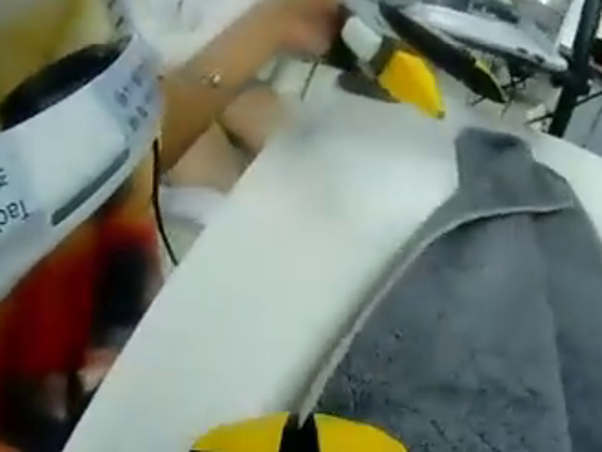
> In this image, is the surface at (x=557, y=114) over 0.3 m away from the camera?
yes
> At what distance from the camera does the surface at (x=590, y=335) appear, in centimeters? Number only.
21.3
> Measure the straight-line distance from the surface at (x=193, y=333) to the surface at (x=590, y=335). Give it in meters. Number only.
0.267
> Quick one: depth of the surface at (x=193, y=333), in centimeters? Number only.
20.4
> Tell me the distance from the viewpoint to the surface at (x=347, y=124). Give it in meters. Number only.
0.450
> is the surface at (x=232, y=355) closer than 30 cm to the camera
yes
